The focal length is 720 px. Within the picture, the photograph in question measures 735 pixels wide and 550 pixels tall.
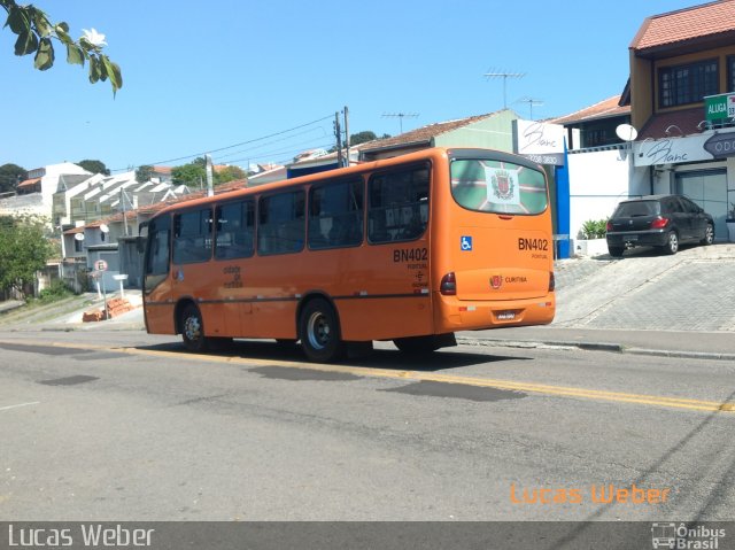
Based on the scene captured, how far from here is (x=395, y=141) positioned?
125 feet

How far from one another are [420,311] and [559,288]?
10.7 m

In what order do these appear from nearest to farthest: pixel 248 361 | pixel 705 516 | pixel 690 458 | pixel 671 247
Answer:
pixel 705 516
pixel 690 458
pixel 248 361
pixel 671 247

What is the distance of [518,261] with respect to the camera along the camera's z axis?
1110cm

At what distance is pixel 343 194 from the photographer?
1155 cm

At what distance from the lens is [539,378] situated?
950 cm

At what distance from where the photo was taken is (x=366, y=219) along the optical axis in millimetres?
11148

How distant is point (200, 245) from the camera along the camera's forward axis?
14852 mm

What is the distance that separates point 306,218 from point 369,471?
701 centimetres

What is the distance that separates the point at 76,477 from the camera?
6.22 m

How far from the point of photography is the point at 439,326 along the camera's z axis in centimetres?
1005

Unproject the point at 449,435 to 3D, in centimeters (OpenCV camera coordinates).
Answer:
(77, 150, 673)

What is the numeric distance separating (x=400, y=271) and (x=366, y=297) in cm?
78

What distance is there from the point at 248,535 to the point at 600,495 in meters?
2.41

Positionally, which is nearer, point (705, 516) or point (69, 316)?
point (705, 516)

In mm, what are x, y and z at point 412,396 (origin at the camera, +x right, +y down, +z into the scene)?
(546, 1465, 8672)

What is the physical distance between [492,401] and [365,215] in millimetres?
4114

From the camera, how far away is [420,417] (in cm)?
753

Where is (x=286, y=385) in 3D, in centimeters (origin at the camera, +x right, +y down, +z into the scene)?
(-113, 154, 1004)

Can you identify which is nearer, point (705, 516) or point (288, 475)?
point (705, 516)

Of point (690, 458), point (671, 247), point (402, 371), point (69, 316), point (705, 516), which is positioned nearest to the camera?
point (705, 516)

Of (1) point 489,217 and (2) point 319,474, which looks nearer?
(2) point 319,474

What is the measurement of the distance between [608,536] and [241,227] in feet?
34.1
